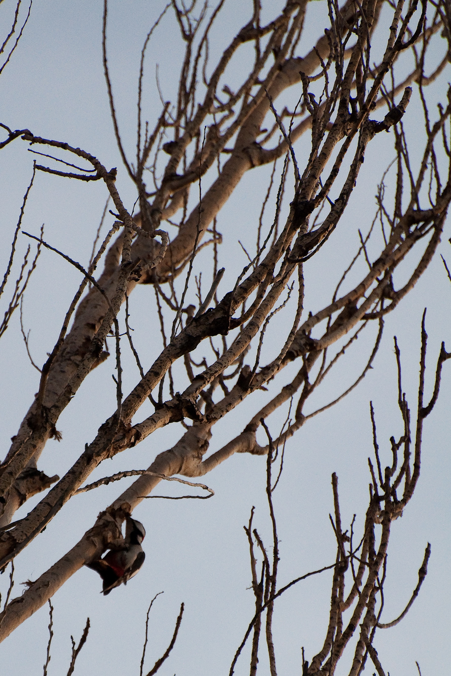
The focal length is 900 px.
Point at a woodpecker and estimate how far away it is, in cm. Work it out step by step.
Pixel: (121, 558)
Opposite edges: (103, 595), (142, 524)
Size in the image = sqrt((142 - 103)**2 + (595 - 524)**2) = 81 px
Real size ~ 22.0 cm
Distance from the camera = focal length * real size / size in the image = 900 * 22.0 / 81 = 244.4 cm
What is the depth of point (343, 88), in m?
2.070
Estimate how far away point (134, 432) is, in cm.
180.4
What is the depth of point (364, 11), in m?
2.130
